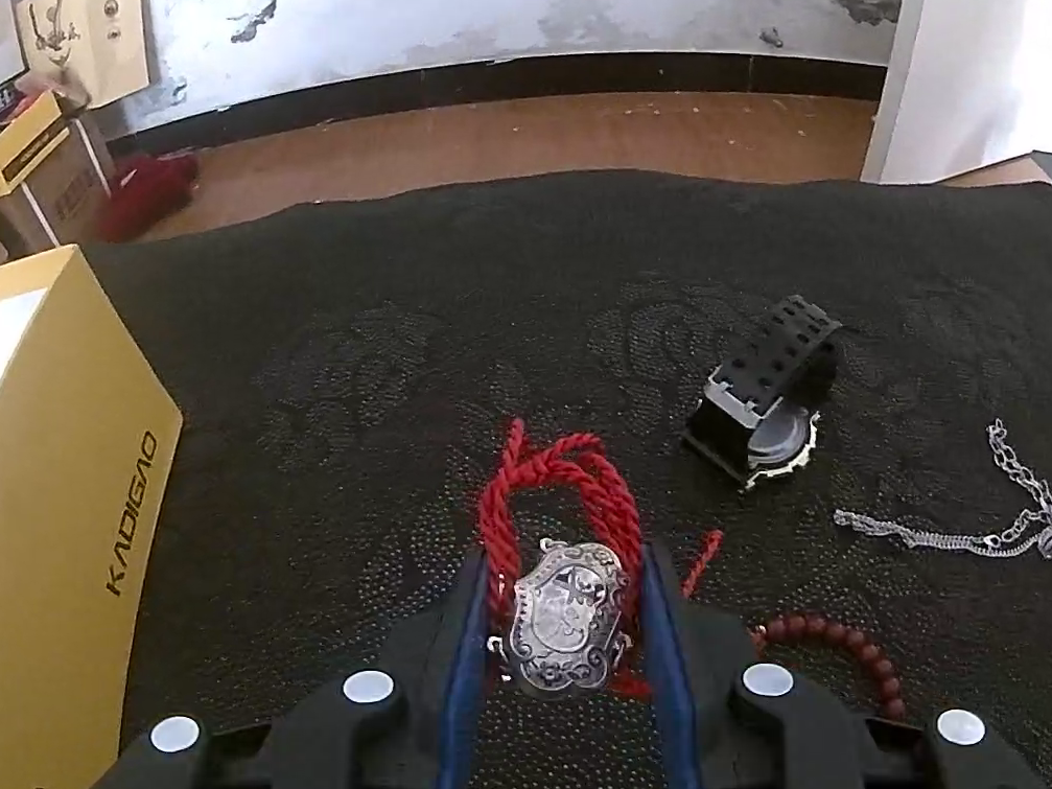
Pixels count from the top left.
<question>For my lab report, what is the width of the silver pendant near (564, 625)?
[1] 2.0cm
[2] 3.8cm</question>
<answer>1</answer>
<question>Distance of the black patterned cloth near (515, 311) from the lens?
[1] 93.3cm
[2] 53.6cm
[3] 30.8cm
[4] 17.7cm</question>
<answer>3</answer>
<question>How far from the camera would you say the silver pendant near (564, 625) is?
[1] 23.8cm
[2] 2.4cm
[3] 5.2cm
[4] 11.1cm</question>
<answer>4</answer>
